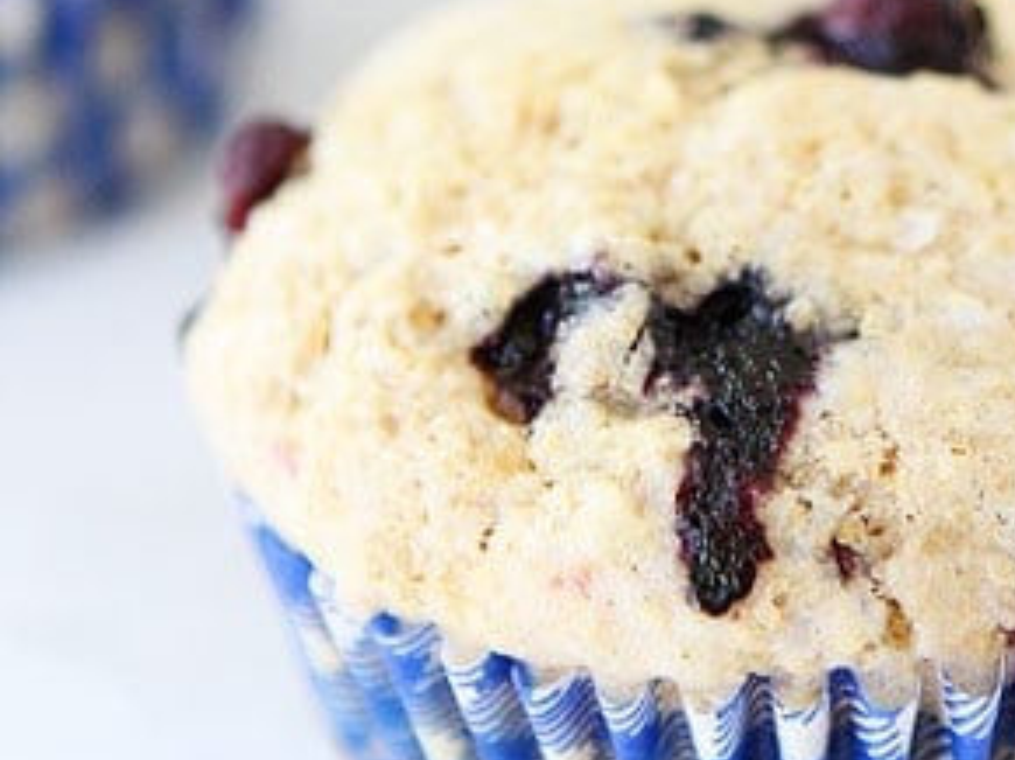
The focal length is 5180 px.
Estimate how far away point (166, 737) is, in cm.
34.0
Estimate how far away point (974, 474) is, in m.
0.300
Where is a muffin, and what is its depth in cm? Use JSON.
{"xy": [796, 478], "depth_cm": 29.9}
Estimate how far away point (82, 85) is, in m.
0.378
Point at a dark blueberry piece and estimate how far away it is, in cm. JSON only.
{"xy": [729, 422], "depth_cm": 30.1}
